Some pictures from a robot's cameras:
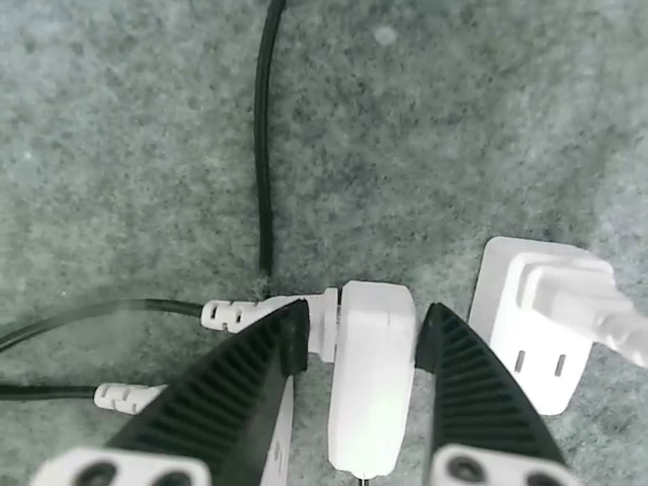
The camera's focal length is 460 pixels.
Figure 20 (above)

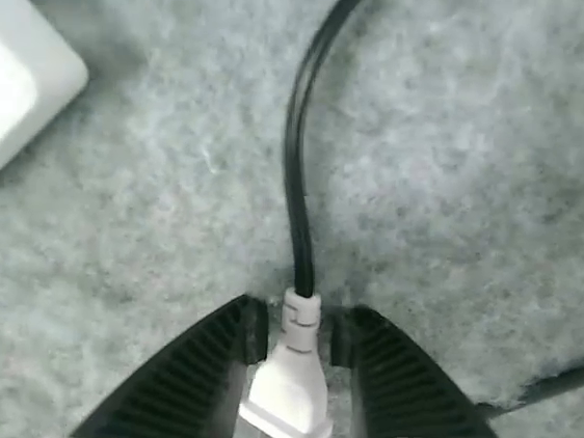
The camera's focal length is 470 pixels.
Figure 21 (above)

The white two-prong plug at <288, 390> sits five inches from the camera.
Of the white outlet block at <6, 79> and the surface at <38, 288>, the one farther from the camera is the surface at <38, 288>.
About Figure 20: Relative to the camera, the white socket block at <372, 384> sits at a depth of five inches.
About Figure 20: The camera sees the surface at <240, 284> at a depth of five inches.
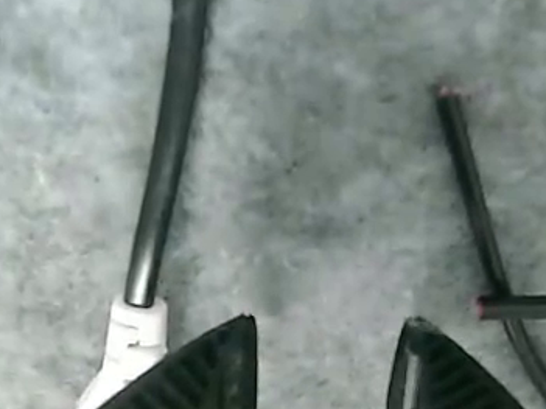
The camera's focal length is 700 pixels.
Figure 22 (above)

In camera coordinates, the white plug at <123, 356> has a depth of five inches.
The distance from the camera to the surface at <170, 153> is five inches.
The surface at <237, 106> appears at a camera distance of five inches.
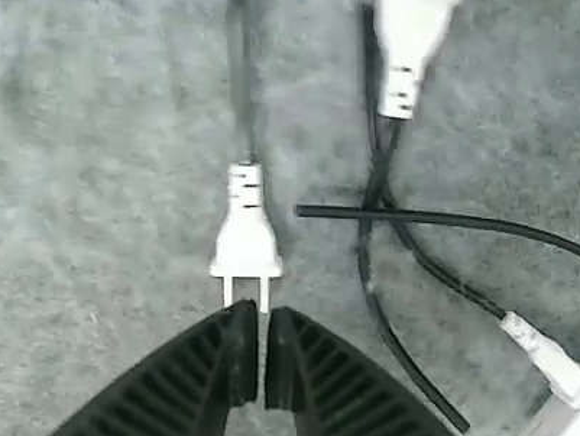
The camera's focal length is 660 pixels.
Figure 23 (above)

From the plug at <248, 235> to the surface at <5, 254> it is three inches.
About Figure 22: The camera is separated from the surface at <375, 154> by five inches.
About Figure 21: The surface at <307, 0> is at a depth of four inches.
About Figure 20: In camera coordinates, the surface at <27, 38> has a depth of four inches.
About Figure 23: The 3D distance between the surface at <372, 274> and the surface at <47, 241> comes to five inches.
